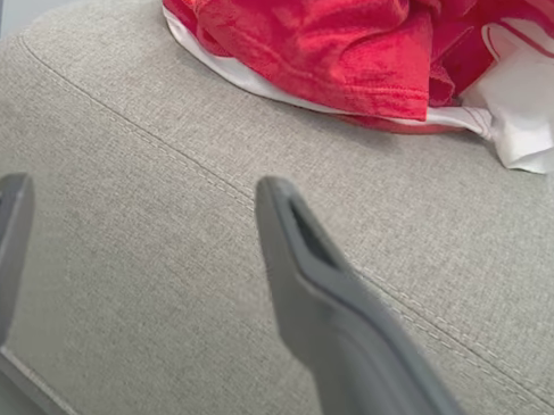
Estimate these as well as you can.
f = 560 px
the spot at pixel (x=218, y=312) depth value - 0.30 meters
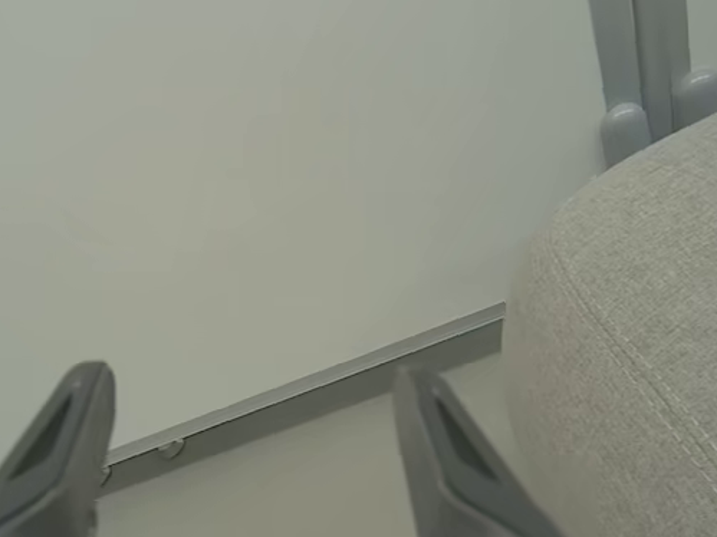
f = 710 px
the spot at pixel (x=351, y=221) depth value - 0.67 meters
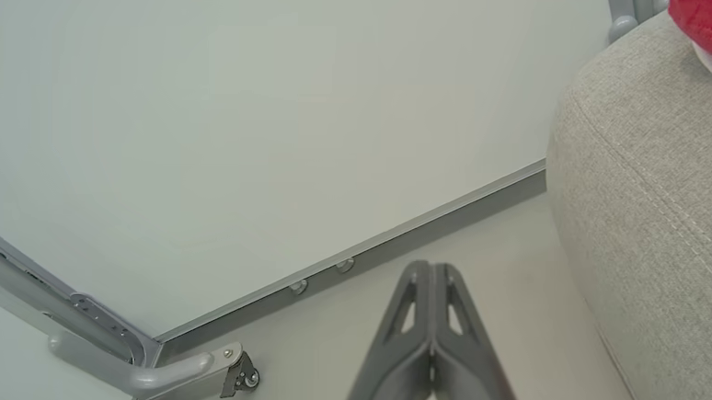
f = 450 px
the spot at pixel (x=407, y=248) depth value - 0.82 meters
